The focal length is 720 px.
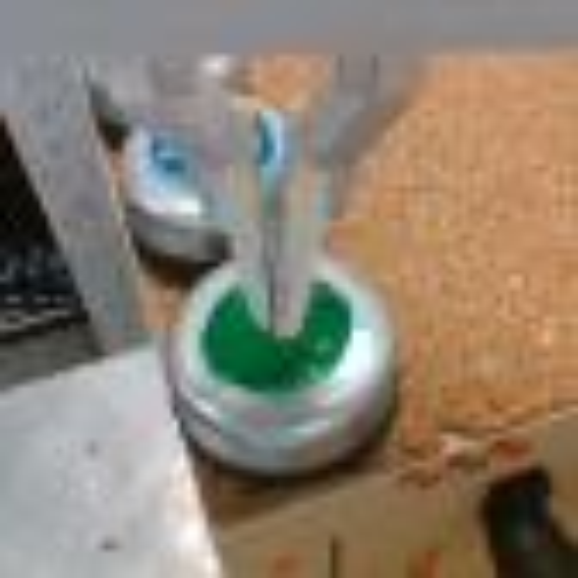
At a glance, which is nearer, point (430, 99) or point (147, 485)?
point (430, 99)

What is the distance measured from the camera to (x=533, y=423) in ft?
0.781

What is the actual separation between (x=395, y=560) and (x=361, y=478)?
0.101 meters

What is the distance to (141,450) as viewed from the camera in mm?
694

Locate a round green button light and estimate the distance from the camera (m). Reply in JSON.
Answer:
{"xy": [313, 347], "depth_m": 0.205}

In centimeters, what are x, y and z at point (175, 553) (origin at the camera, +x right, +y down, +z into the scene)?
(-10.5, 23.0, 63.4)

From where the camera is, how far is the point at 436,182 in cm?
29.8

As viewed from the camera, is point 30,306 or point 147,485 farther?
point 30,306

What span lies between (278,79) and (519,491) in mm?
213

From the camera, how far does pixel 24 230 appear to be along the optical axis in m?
1.699

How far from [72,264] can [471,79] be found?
3.583 feet

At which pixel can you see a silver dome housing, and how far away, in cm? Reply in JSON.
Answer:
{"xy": [278, 423], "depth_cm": 20.0}

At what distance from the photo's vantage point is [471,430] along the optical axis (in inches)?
9.21

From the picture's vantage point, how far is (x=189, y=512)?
2.154 ft

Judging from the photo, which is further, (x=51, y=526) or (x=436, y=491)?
(x=51, y=526)

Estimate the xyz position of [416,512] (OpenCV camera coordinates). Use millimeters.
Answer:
(44, 83, 269)

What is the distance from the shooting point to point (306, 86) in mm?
343

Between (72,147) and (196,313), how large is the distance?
39.77 inches

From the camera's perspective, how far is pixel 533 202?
28.8 centimetres
